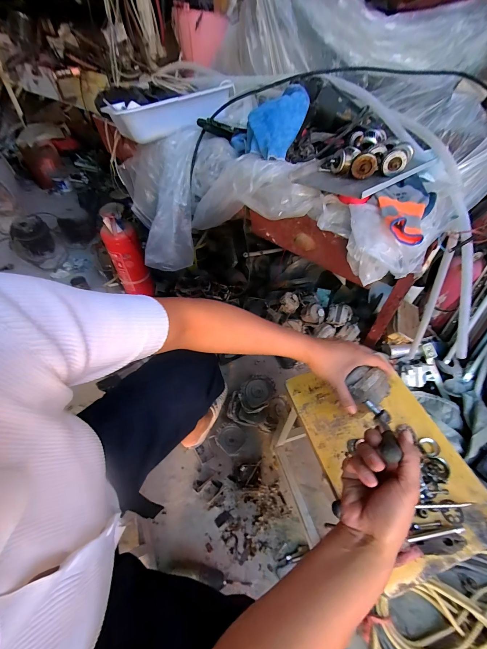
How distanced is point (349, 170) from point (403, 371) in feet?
2.298

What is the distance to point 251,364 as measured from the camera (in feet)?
3.584

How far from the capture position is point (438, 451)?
46.5 centimetres

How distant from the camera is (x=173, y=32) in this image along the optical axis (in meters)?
0.933

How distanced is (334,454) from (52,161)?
91.40 inches

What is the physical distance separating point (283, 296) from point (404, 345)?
1.562 ft

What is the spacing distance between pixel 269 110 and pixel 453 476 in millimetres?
761

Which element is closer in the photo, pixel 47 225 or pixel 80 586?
pixel 80 586

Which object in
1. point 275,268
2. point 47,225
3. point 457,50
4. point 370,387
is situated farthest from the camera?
point 47,225

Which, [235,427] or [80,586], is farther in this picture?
[235,427]

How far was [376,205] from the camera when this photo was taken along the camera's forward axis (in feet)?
1.546

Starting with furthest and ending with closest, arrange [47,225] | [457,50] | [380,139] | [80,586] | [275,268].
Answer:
[47,225], [275,268], [457,50], [380,139], [80,586]

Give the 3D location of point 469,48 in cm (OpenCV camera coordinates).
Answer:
(49.0, -59.8, 58.8)

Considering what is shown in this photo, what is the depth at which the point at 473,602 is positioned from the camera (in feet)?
2.136

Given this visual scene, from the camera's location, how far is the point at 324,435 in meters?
0.486

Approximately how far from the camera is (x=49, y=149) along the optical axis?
1753 mm

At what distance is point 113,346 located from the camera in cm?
25.8

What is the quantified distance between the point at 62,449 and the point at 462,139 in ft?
2.759

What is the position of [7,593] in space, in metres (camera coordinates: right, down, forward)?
(-0.148, 0.169, 0.170)

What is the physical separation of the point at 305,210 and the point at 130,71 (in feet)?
3.510

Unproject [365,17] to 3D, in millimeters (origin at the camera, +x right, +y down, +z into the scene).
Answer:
(279, -699, 618)

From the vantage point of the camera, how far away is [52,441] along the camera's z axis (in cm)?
21.4

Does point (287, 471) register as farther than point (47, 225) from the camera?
No
